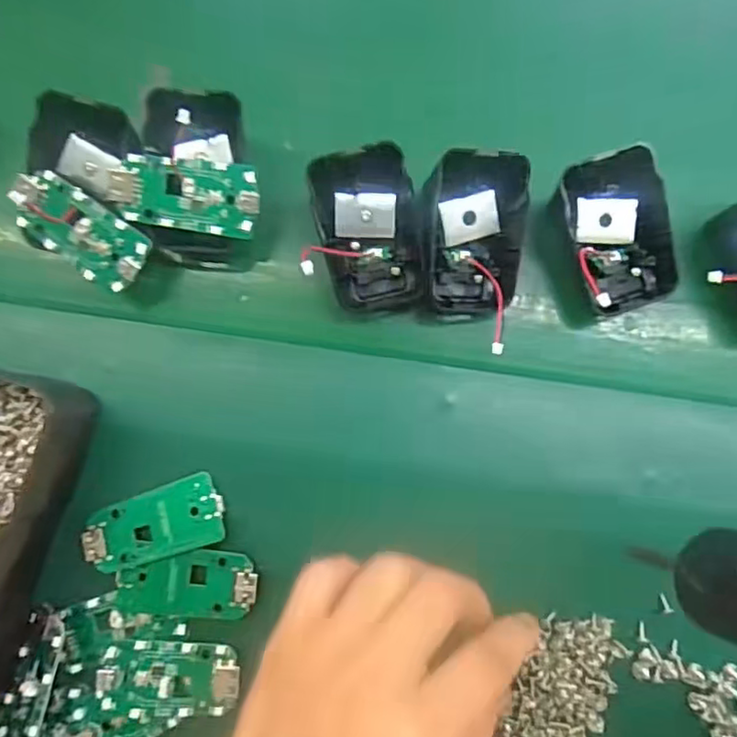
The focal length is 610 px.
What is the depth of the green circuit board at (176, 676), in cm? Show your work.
Edge pixels: (95, 678), (239, 683)
Actual span ≈ 6.5 cm
Apparent span = √((239 - 95)² + (683 - 678)²) = 144 px
Depth = focal length × actual span / apparent span = 610 × 6.5 / 144 = 27.5 cm
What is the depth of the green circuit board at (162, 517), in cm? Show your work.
Edge pixels: (80, 545), (224, 502)
Actual span ≈ 6.9 cm
Apparent span = √((224 - 80)² + (545 - 502)²) = 150 px
Depth = focal length × actual span / apparent span = 610 × 6.9 / 150 = 28.1 cm
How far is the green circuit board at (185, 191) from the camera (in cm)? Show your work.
Edge pixels: (113, 189), (260, 206)
Actual span ≈ 6.7 cm
Apparent span = √((260 - 113)² + (206 - 189)²) = 148 px
Depth = focal length × actual span / apparent span = 610 × 6.7 / 148 = 27.6 cm
